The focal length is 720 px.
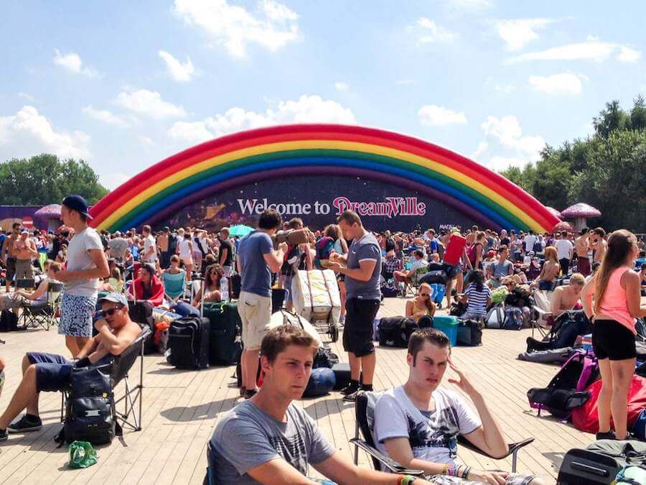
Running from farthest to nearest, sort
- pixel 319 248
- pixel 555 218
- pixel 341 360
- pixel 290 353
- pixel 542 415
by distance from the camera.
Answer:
pixel 555 218
pixel 319 248
pixel 341 360
pixel 542 415
pixel 290 353

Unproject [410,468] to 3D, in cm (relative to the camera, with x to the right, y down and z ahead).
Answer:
(41, 106, 337)

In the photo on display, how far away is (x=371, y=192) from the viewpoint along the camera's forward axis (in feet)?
101

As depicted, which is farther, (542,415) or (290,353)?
(542,415)

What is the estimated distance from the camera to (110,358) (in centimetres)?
569

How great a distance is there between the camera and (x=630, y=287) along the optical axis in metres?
5.03

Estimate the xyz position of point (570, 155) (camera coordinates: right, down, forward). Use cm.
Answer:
(2130, -746, 6156)

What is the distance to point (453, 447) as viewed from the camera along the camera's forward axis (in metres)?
3.70

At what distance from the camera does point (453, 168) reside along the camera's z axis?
2906cm

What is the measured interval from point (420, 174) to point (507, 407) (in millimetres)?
23275

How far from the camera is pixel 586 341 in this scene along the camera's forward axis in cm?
817

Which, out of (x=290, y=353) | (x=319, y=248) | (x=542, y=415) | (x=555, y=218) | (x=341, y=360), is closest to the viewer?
(x=290, y=353)

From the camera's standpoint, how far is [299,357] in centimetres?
274

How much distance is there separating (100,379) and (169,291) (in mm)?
6946

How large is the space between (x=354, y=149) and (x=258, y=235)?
75.1 ft

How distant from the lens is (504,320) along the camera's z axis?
41.3 feet

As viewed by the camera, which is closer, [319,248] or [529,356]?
[529,356]

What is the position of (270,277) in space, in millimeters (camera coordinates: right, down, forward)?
(-490, 331, 6754)

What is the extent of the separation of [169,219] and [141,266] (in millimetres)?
20247

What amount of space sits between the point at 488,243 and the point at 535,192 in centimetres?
3928

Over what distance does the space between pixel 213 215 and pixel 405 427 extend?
90.1 ft

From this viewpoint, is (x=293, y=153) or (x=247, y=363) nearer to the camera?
(x=247, y=363)

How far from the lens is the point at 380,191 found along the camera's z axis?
101ft
